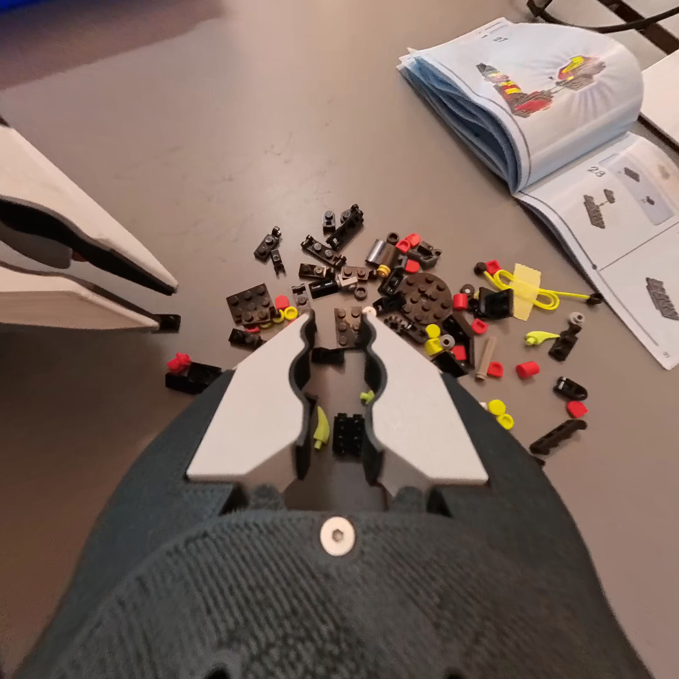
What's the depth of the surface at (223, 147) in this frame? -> 0.20 metres.
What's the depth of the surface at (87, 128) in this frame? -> 0.20 metres.
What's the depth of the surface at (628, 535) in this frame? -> 0.14 metres.
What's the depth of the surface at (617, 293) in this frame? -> 0.17 metres.
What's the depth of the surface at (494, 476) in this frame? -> 0.06 metres.
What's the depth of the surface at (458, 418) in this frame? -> 0.08 metres.
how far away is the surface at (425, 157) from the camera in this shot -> 0.19 metres.
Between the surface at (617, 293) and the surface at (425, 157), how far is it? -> 0.15 metres.
